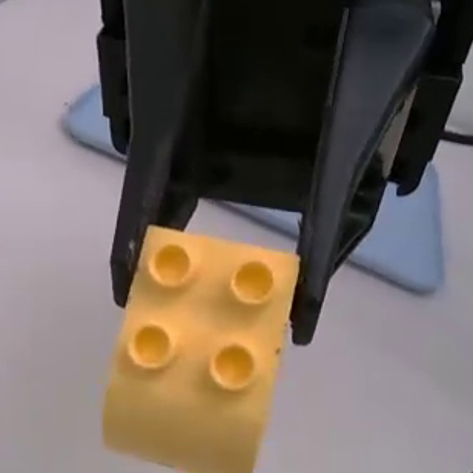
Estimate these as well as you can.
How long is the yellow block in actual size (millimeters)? Approx. 46 mm.
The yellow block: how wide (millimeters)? Approx. 30 mm.
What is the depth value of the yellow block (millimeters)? Approx. 113 mm.
